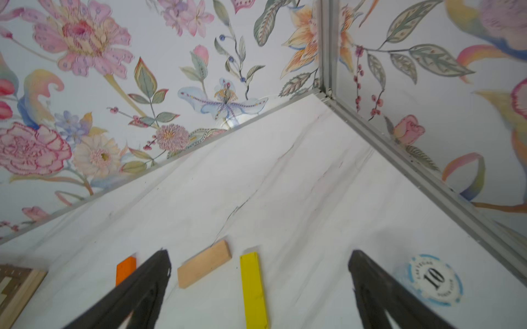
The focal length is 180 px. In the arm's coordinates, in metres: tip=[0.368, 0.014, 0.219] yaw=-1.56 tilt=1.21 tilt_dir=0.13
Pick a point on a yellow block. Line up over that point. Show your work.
Yellow block: pixel (253, 264)
Spot straight below the gripper: (302, 306)
Error right in the picture ≈ -0.066 m
Error up in the picture ≈ 0.049 m
Picture right, in the arm's axes = (cos(yaw), sin(yaw)) = (cos(-1.56), sin(-1.56)) = (0.011, -1.000)
Picture up, in the arm's axes = (-sin(yaw), cos(yaw)) = (1.000, 0.011)
Move = error right × picture right + error up × picture up = -0.066 × (0.011, -1.000) + 0.049 × (1.000, 0.011) = (0.048, 0.067) m
Target = tip + move = (0.368, 0.014) + (0.048, 0.067) = (0.416, 0.081) m
Length of the move = √(0.048² + 0.067²) = 0.082 m
Lined up before moving (within 0.02 m)? 0.082 ≥ 0.02, so no
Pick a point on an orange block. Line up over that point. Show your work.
Orange block: pixel (127, 266)
Spot straight below the gripper: (302, 306)
Error right in the picture ≈ -0.306 m
Error up in the picture ≈ 0.057 m
Picture right, in the arm's axes = (cos(yaw), sin(yaw)) = (cos(-1.56), sin(-1.56)) = (0.011, -1.000)
Picture up, in the arm's axes = (-sin(yaw), cos(yaw)) = (1.000, 0.011)
Move = error right × picture right + error up × picture up = -0.306 × (0.011, -1.000) + 0.057 × (1.000, 0.011) = (0.054, 0.307) m
Target = tip + move = (0.368, 0.014) + (0.054, 0.307) = (0.422, 0.321) m
Length of the move = √(0.054² + 0.307²) = 0.312 m
Lined up before moving (within 0.02 m)? 0.312 ≥ 0.02, so no
